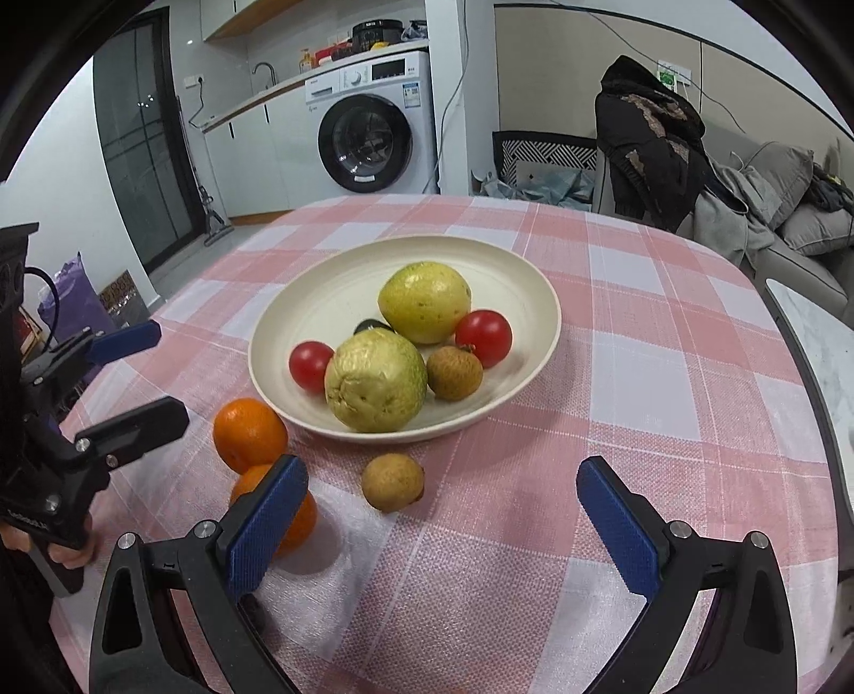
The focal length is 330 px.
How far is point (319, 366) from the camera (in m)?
0.159
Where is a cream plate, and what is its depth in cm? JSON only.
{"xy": [331, 299], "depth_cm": 23.6}
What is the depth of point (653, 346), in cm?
18.7
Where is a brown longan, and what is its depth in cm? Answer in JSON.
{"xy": [454, 372], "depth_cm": 15.0}
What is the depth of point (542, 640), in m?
0.086
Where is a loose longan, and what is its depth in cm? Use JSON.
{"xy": [393, 482], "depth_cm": 11.8}
